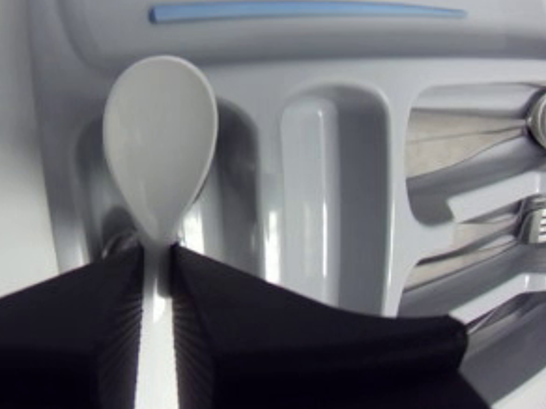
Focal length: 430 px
(1) between the surface at column 171, row 42 and the pale spoon at column 158, row 146 which is further from camera
Solution: surface at column 171, row 42
(2) I want to know how far the surface at column 505, row 225 is from the camera. Measure in m. Round it. Just the number.
Solution: 0.26
(3) How far from the camera would you say the surface at column 363, row 77 is (m)? Round it. Just the number.
Solution: 0.14
(4) The surface at column 330, row 256 — depth (m)? Round it. Just the number.
Solution: 0.19
(5) please estimate depth for the surface at column 509, row 101
Measure in m. Round it. Just the number.
Solution: 0.23
(6) Say the depth of the surface at column 361, row 305. Measure in m. Round it. Just the number.
Solution: 0.18
